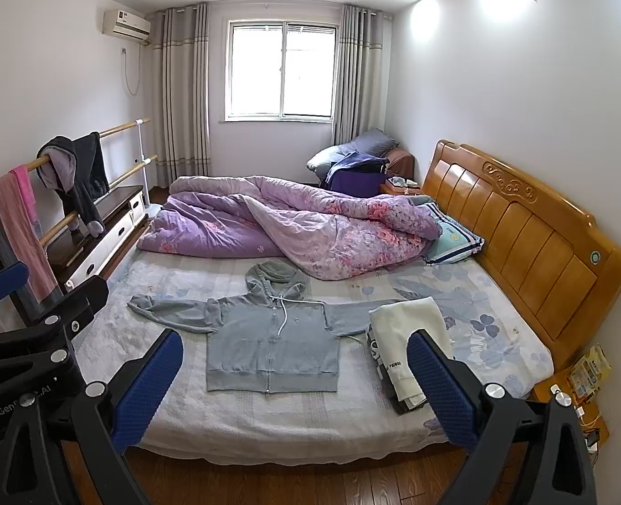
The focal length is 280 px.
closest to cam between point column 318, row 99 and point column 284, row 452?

Point column 284, row 452.

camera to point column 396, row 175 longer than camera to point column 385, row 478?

Yep.

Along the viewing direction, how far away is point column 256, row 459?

0.71 metres.

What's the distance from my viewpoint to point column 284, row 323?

0.98 metres.

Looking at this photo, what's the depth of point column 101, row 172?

1.61 metres.

